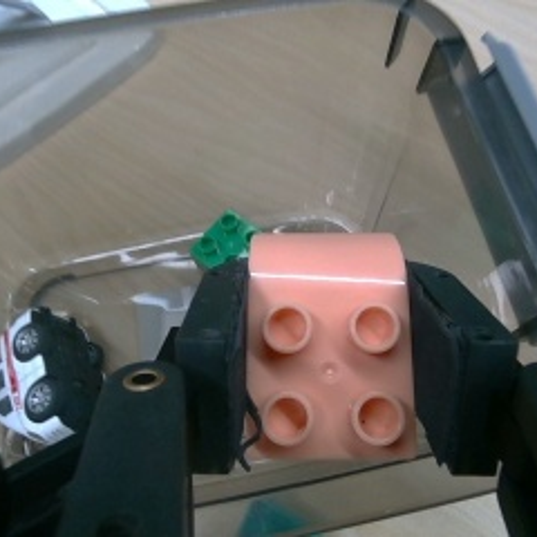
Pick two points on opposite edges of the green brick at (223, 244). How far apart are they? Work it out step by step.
Physical size: about 3.5 cm
Edge pixels: (203, 267), (247, 219)
Size in pixels = sqrt((247 - 203)^2 + (267 - 219)^2) = 65 px
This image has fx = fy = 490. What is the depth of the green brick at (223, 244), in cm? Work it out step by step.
Depth = focal length * physical size / size in pixels = 490 * 3.5 / 65 = 26.4 cm
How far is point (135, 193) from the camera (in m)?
0.258
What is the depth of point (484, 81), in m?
0.151
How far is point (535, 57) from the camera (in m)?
0.327
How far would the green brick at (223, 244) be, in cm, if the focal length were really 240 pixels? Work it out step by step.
Depth = focal length * physical size / size in pixels = 240 * 3.5 / 65 = 12.9 cm
